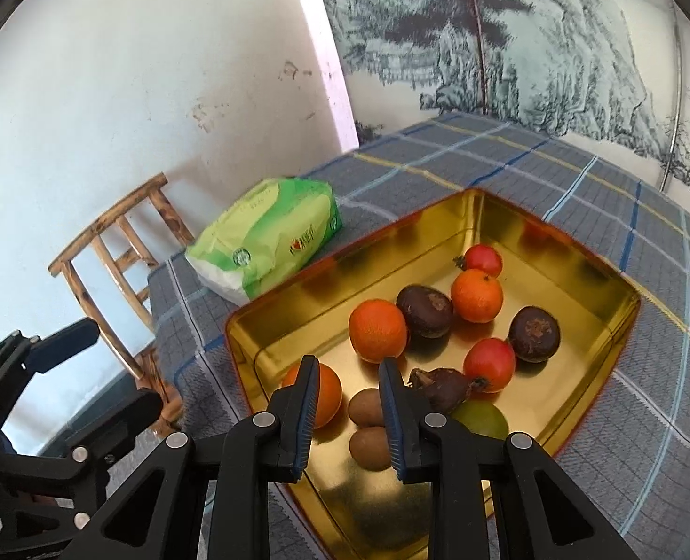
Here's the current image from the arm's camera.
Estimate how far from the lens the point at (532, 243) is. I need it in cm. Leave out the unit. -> 20.4
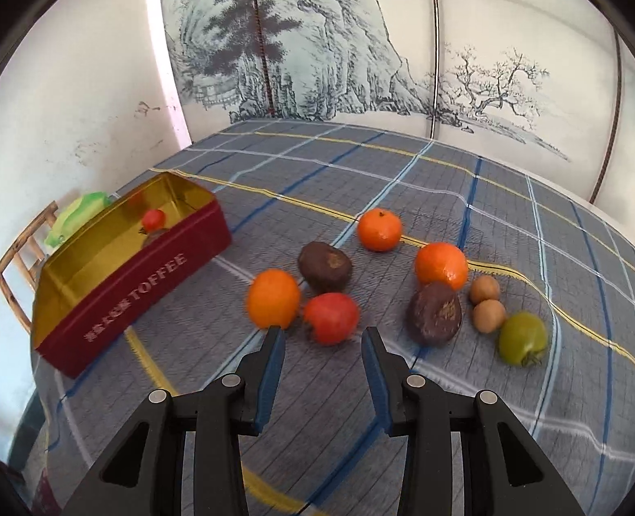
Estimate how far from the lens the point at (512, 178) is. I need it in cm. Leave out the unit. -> 32.7
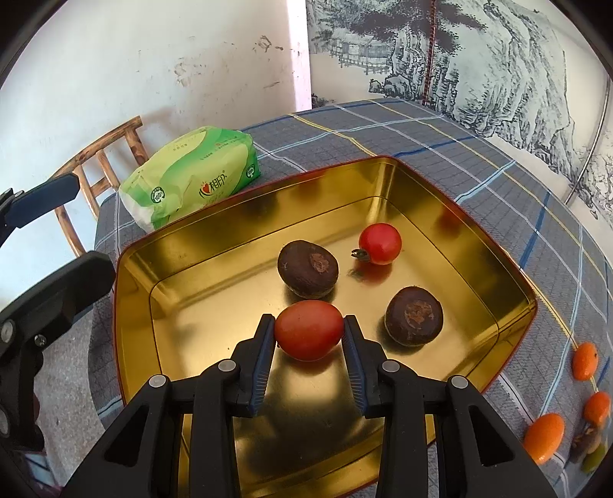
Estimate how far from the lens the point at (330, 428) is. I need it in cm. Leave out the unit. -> 11.1
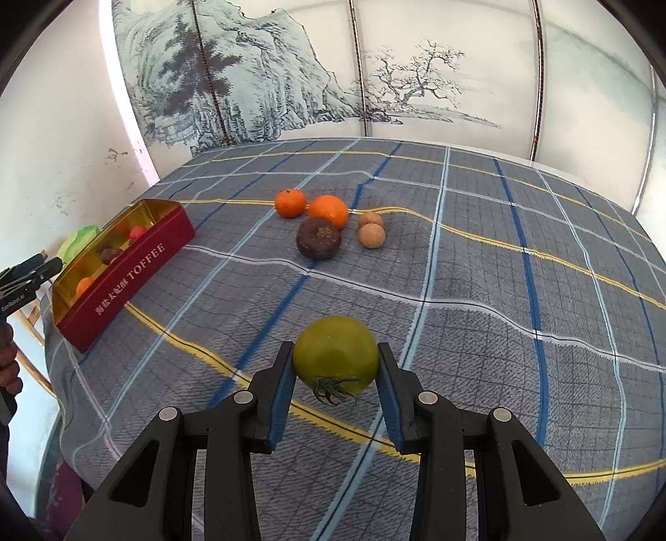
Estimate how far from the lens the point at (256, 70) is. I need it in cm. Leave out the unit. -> 56.2
